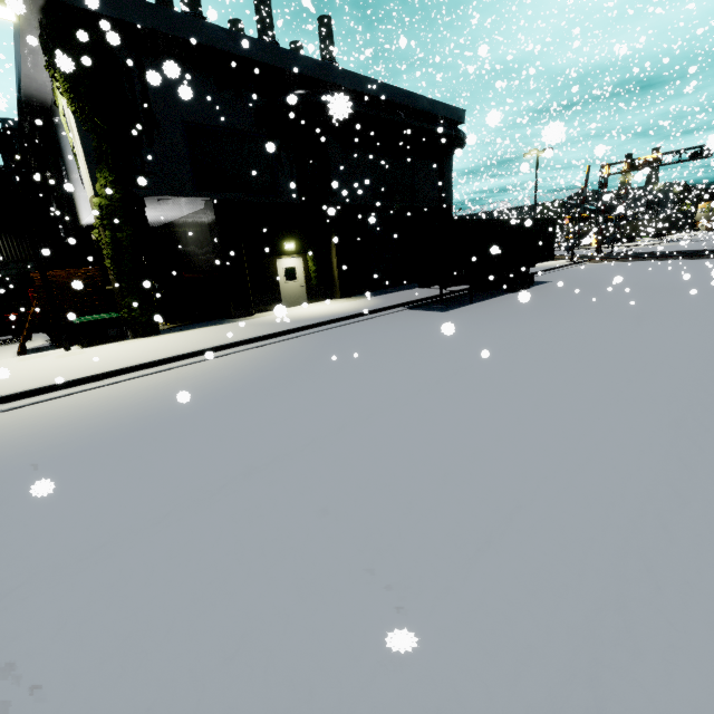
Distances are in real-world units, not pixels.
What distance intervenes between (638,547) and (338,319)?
38.6ft

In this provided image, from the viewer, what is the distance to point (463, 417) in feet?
18.4

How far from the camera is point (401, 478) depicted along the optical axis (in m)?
4.27

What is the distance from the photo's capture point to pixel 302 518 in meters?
3.76

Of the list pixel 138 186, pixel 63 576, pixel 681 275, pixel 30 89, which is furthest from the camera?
pixel 681 275

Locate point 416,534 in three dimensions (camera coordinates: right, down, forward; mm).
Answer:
(571, 1702, 3414)

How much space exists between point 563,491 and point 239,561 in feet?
11.1

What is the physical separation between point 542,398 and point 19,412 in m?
10.4

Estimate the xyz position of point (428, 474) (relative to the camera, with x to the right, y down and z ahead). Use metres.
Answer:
(0.87, 1.42, 4.30)

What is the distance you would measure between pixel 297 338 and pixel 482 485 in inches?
359

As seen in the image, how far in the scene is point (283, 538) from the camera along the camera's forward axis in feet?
11.5

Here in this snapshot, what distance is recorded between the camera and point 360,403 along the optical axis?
6504 mm

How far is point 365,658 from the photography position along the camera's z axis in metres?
2.41

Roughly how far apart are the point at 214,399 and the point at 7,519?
3493 mm

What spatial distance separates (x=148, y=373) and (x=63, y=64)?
6.89m

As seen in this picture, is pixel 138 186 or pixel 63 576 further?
pixel 138 186

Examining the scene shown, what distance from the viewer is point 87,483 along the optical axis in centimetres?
474

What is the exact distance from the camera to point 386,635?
2.55 m

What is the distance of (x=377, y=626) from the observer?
2.62 metres

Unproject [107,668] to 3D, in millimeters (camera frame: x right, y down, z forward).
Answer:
(-1745, 2182, 2498)

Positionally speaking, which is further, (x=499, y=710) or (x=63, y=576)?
(x=63, y=576)

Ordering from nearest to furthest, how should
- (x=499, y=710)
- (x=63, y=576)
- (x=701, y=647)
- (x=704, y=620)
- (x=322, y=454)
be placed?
1. (x=499, y=710)
2. (x=701, y=647)
3. (x=704, y=620)
4. (x=63, y=576)
5. (x=322, y=454)

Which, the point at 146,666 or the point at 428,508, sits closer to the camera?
the point at 146,666
